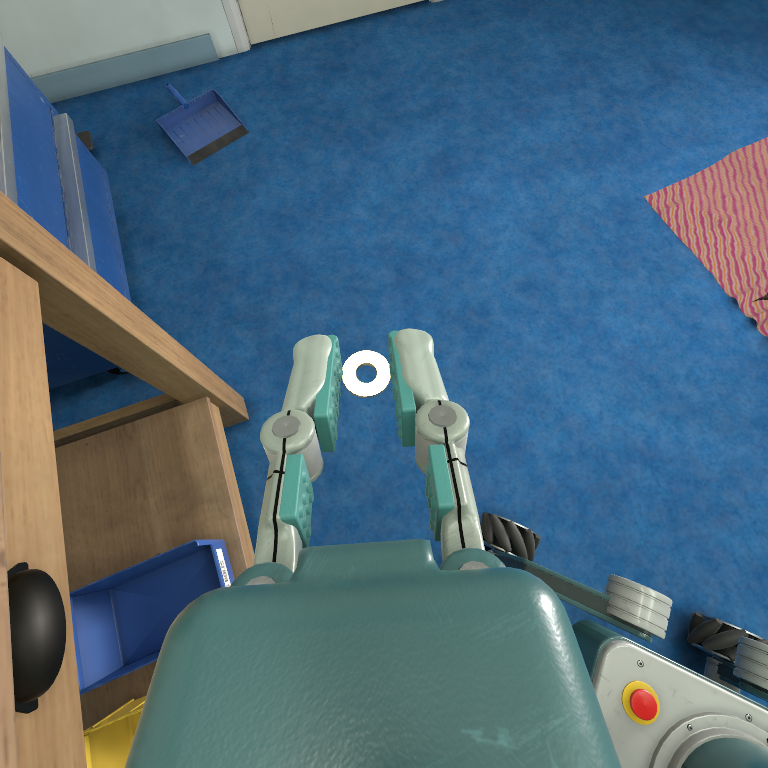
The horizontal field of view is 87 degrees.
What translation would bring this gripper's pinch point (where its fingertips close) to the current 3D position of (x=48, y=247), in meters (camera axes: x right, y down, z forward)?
(-0.397, -0.161, 0.364)

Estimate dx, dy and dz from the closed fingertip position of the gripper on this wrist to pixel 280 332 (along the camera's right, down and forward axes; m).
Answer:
(-0.308, -0.153, 1.102)

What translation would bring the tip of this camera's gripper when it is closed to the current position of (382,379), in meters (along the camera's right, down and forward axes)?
(0.005, 0.001, 0.011)

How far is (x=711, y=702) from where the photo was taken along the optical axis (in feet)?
1.730

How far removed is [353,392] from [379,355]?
15 mm

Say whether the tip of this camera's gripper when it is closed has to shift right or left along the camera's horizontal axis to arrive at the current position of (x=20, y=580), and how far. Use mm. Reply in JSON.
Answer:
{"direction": "left", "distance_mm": 267}

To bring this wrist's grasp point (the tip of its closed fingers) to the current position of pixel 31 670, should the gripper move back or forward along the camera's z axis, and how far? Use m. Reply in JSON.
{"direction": "forward", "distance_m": 0.161}

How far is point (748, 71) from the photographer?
61.29 inches

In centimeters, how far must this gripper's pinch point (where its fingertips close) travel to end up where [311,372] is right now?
1.8

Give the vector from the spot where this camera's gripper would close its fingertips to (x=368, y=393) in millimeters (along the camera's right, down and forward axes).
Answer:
(1, 6, 9)

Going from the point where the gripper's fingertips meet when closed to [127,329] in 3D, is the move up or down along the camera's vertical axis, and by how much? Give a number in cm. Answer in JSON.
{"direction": "up", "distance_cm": 8.0}

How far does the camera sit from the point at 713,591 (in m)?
0.977

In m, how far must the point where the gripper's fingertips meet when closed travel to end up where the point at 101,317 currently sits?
0.597

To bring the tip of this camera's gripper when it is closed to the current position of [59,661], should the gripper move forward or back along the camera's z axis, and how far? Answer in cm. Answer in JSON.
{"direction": "forward", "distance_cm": 17.7}

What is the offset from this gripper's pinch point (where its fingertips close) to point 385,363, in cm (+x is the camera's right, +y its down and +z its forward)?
(0.6, -0.4, 1.3)

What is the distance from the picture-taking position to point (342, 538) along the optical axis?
1029 millimetres

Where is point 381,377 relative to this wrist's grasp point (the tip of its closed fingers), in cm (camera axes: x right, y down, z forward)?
(0.5, 0.0, 1.1)

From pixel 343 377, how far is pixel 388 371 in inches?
0.58

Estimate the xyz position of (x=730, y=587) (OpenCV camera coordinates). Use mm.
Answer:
(842, 494, 979)

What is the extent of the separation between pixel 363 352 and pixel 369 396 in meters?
0.015
